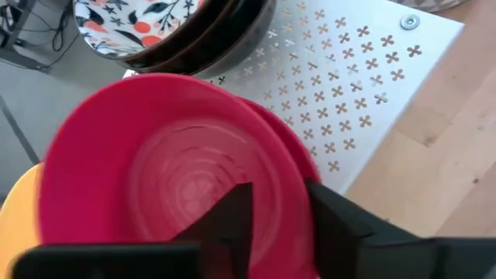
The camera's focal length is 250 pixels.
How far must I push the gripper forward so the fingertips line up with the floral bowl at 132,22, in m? Something like 0.08 m.
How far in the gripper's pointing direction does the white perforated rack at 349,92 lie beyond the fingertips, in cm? The white perforated rack at 349,92: 5 cm.
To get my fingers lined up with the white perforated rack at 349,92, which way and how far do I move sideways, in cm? 5 cm right or so.
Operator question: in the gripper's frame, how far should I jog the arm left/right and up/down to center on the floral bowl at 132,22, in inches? Go 3 in left and 3 in up.
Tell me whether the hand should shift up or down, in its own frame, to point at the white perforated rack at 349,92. Shift up.
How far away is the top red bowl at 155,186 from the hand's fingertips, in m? roughly 0.06 m
